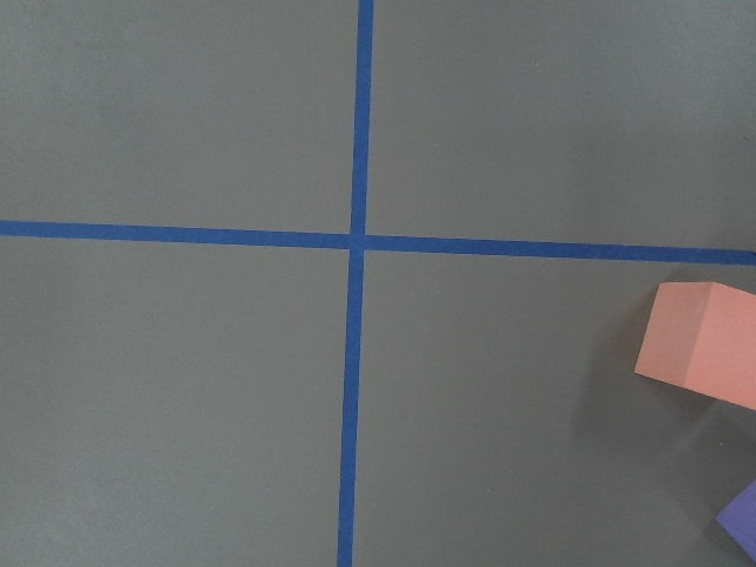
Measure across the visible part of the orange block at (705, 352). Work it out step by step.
Real span ≈ 6.0 cm
Endpoints: (695, 389), (724, 286)
Apparent span = √((724 − 695)² + (389 − 286)²) = 107 px
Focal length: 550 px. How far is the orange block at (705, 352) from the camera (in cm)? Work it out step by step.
Depth = focal length × real span ÷ apparent span = 550 × 6.0 ÷ 107 = 30.8 cm
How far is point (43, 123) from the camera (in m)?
0.361
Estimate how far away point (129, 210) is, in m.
0.362
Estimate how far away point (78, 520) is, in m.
0.363
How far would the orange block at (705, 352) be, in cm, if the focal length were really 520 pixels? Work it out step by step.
Depth = focal length × real span ÷ apparent span = 520 × 6.0 ÷ 107 = 29.2 cm
